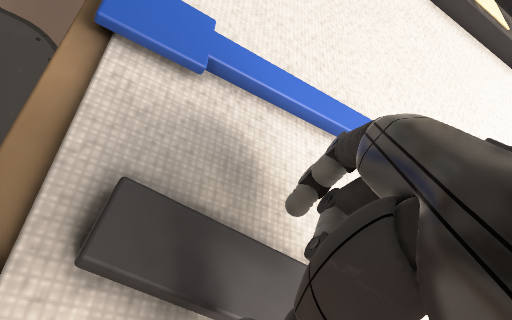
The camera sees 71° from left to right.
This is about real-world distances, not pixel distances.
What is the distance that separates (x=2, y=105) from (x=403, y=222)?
0.713 meters

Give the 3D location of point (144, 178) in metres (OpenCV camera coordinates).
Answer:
(-0.050, 0.008, 0.161)

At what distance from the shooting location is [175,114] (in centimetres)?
18.7

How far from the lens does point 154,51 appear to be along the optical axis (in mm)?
191

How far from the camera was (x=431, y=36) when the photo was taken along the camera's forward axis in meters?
0.483

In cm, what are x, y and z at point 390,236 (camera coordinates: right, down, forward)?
(2.7, 1.5, 7.2)

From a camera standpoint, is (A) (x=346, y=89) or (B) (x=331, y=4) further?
(B) (x=331, y=4)

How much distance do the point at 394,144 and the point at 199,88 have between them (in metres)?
0.136

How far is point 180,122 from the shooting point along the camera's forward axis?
0.610ft

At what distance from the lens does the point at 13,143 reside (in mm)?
145

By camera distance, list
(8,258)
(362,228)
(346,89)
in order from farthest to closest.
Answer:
(346,89) > (8,258) > (362,228)

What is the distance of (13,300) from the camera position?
0.382ft

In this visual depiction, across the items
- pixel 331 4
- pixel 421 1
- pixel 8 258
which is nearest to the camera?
pixel 8 258

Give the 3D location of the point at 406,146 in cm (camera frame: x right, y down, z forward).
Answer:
(3.7, -0.3, 8.8)

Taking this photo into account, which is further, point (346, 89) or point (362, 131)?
point (346, 89)

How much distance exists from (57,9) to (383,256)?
1243 mm

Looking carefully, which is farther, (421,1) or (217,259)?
(421,1)

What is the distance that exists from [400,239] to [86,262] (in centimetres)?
10.2

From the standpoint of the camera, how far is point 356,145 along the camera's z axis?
12.7 cm

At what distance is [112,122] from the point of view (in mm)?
165

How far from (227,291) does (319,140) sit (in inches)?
5.18

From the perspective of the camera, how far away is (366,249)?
0.073m

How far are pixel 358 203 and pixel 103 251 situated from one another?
94 millimetres
